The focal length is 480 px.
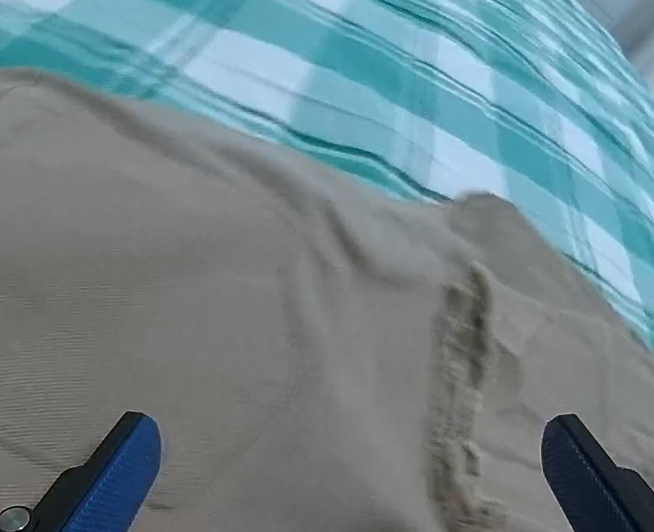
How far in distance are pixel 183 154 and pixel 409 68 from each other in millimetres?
257

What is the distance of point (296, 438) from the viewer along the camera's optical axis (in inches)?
5.92

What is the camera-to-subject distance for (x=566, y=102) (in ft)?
1.75

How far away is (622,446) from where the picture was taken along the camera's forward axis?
0.23 m

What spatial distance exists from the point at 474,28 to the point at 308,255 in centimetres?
46.3

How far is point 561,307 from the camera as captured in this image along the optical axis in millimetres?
259

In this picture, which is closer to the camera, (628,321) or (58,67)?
(58,67)

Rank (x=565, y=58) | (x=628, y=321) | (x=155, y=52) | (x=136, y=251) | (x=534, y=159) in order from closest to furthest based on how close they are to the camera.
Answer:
(x=136, y=251)
(x=155, y=52)
(x=628, y=321)
(x=534, y=159)
(x=565, y=58)

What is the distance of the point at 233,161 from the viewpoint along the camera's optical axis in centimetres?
20.9

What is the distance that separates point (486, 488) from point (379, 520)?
0.06m

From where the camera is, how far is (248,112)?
0.27m

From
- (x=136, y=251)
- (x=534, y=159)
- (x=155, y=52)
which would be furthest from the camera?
(x=534, y=159)

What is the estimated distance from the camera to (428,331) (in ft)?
0.71

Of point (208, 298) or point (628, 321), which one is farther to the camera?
point (628, 321)

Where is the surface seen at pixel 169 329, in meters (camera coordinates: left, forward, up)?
(0.052, 0.150, -0.021)

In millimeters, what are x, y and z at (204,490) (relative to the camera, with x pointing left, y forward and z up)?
(36, 125, -65)

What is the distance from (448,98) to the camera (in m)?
0.38

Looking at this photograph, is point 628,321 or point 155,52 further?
point 628,321

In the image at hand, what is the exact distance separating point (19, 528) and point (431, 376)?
0.568 feet

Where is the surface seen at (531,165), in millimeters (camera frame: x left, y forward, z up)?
(-182, 393, 91)

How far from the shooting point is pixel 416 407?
0.610 ft

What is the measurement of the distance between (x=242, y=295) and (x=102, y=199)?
2.54 inches

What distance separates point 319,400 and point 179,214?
0.290 ft
